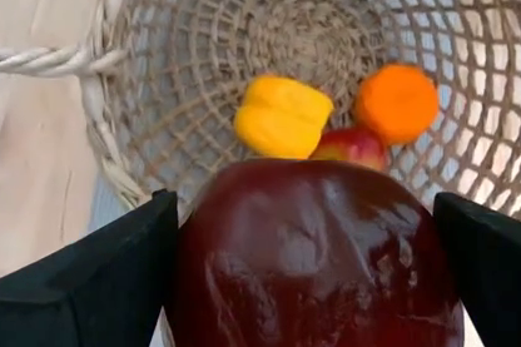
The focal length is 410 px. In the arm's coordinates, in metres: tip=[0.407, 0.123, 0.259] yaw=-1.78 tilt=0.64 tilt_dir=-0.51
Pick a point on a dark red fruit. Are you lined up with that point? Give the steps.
Dark red fruit: at (314, 267)
Where the gripper would land if lowered vertically: (313, 207)
Gap right in the image ≈ -0.007 m
Gap up in the image ≈ -0.014 m
Image right, in the arm's axes = (cos(yaw), sin(yaw)) = (cos(-1.78), sin(-1.78)) = (-0.208, -0.978)
Image up, in the arm's axes = (-sin(yaw), cos(yaw)) = (0.978, -0.208)
Move = gap right * image right + gap up * image up = -0.007 * (-0.208, -0.978) + (-0.014) * (0.978, -0.208) = (-0.012, 0.010) m
New position = tip + move = (0.407, 0.123) + (-0.012, 0.010) = (0.395, 0.133) m
Length of the move = sqrt((-0.012)^2 + 0.010^2) = 0.016 m
Lined up (within 0.02 m)? 0.016 < 0.02, so yes
